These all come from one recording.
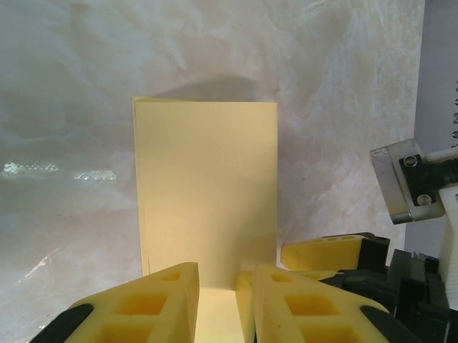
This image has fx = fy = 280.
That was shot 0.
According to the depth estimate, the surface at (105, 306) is 6 centimetres from the camera.
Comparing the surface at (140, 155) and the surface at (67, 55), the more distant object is the surface at (140, 155).
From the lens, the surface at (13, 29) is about 10 centimetres away.
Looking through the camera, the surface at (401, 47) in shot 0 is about 40 centimetres away.
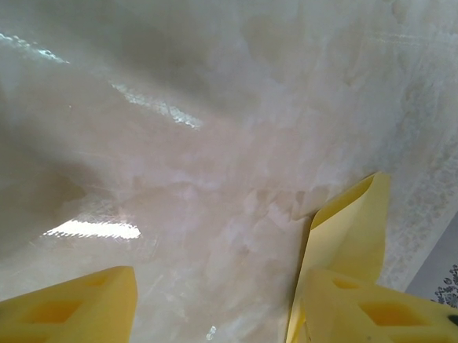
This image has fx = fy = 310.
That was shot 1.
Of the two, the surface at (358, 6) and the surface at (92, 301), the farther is the surface at (358, 6).
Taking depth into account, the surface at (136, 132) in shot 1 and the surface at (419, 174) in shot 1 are 33 centimetres apart.
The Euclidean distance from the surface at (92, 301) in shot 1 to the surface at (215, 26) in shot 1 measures 9 centimetres.
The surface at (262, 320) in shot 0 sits 8 centimetres from the camera.
